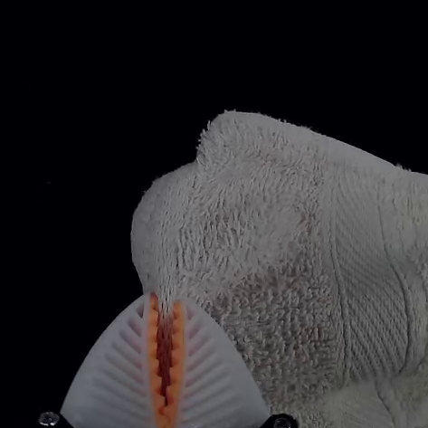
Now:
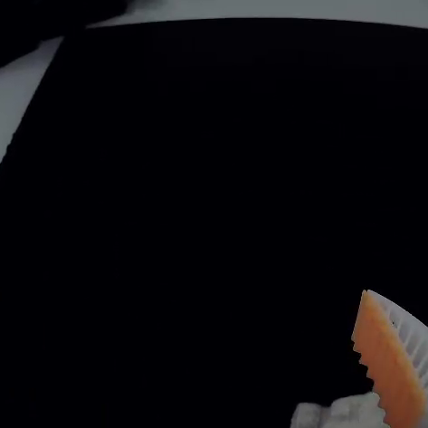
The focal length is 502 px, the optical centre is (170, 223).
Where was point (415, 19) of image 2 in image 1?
out of view
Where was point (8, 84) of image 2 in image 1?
out of view
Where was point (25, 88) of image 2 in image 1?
out of view
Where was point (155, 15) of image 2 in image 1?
out of view
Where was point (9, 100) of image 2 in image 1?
out of view
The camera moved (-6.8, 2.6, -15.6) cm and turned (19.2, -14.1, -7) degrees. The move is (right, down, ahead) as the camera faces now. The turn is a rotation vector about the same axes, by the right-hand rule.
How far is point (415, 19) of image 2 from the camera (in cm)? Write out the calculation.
In image 1: out of view, so can't triangulate
Depth by eye ≈ 74.7 cm
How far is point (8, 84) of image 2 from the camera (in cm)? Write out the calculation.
In image 1: out of view, so can't triangulate
Depth by eye ≈ 66.5 cm
